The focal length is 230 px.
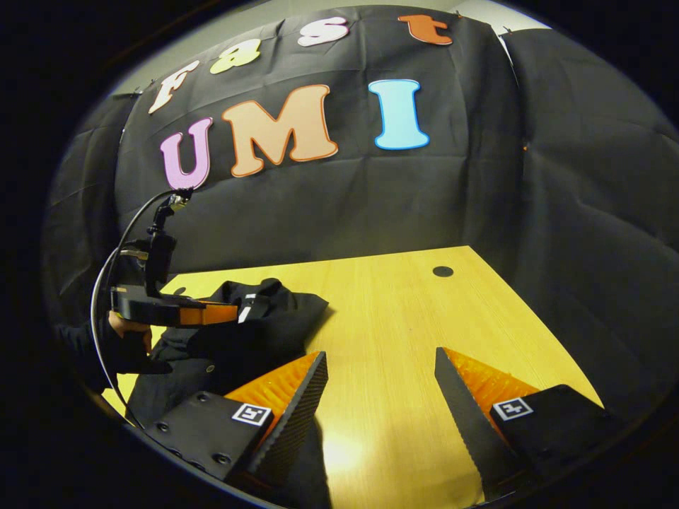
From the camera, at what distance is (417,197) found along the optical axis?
67.5 cm

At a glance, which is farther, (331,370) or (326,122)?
(326,122)

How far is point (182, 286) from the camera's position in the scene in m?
0.738

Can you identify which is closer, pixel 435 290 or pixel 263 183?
pixel 435 290

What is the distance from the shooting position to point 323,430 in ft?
0.719

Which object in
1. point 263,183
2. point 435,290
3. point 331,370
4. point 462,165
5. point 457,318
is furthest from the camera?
point 263,183

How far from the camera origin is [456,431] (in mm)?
175

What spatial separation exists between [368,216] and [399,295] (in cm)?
32.8

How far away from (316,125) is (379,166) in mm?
249

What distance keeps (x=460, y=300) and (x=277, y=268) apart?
0.553m

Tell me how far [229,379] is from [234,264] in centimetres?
59.1

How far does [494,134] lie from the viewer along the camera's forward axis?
1.851 ft

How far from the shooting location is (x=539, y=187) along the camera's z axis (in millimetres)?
591

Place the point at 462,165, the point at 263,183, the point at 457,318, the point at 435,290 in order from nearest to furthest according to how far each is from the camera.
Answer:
the point at 457,318, the point at 435,290, the point at 462,165, the point at 263,183

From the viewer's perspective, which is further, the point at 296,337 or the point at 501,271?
the point at 501,271

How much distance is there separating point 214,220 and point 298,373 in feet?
2.702

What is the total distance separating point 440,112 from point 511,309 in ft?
2.188

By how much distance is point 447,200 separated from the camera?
0.667 metres

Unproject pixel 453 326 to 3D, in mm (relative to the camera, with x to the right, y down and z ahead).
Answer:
(207, 147, 370)

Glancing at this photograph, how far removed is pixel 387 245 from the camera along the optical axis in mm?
747

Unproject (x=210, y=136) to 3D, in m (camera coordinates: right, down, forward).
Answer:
(-0.481, -0.486, 0.639)

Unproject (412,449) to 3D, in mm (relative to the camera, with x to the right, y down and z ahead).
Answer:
(73, 254, 166)

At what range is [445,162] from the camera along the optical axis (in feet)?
2.025
